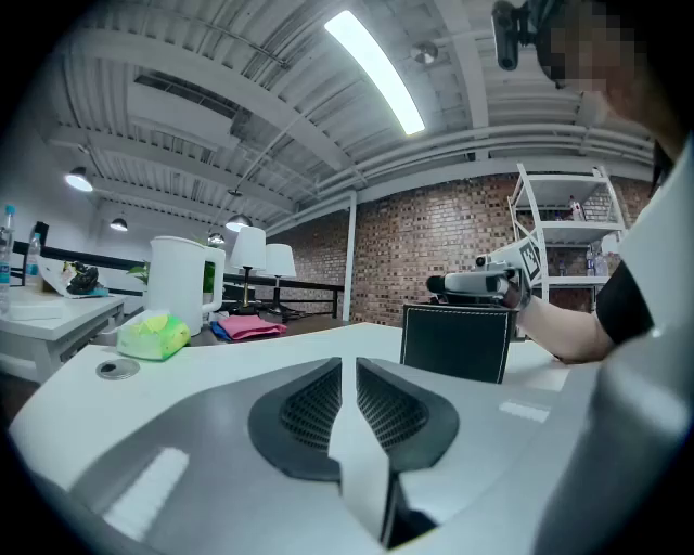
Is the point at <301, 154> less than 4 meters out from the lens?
Yep
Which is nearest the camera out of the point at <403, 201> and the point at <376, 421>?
The point at <376, 421>
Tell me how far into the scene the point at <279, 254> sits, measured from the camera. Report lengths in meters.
0.81 meters
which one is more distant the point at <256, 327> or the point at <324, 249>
The point at <324, 249>
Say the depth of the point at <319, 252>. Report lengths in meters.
3.15 meters
